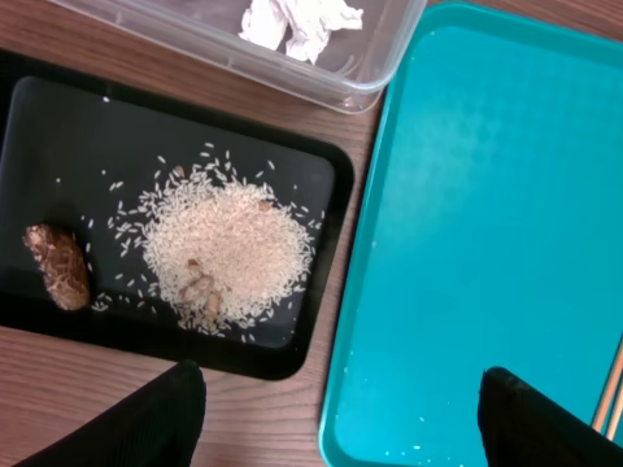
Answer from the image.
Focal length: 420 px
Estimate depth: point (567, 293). 36.7 centimeters
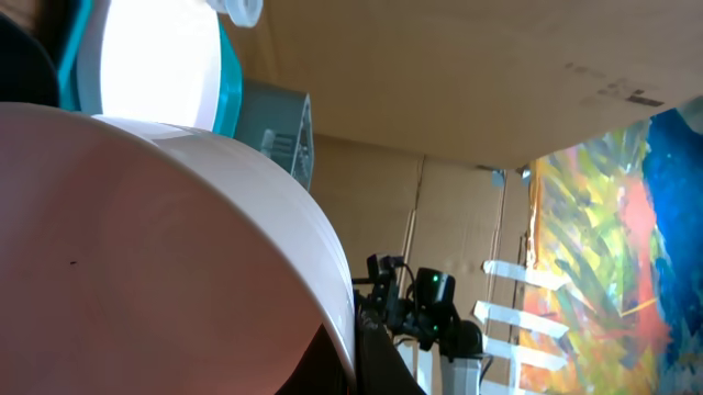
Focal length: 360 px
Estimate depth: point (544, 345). 114.8 centimeters
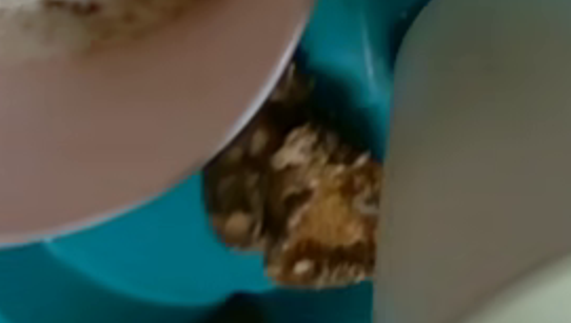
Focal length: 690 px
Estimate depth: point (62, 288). 18.7 centimeters
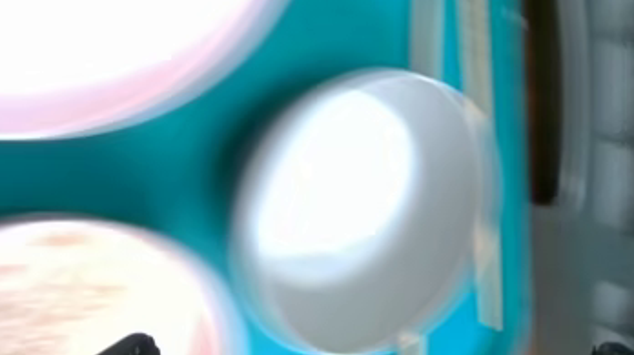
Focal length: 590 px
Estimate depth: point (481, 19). 28.8 centimeters
